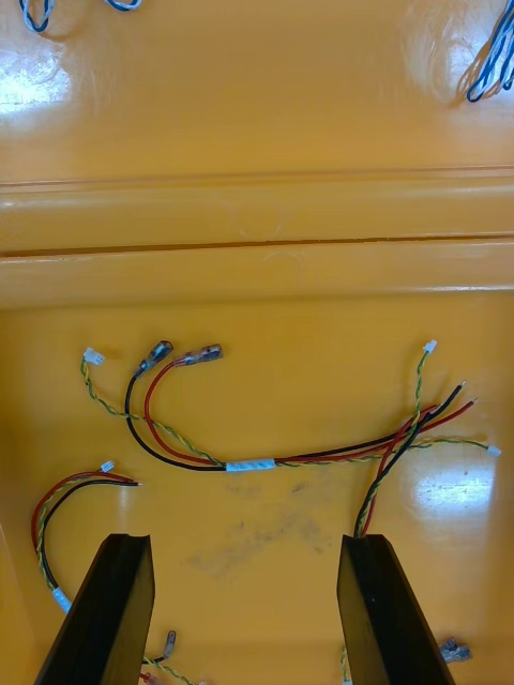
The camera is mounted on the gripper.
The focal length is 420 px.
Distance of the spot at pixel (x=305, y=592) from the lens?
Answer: 23.9 cm
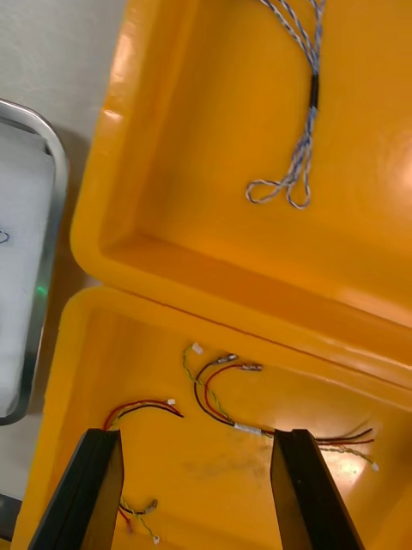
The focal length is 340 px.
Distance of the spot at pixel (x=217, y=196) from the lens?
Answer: 24.3 cm
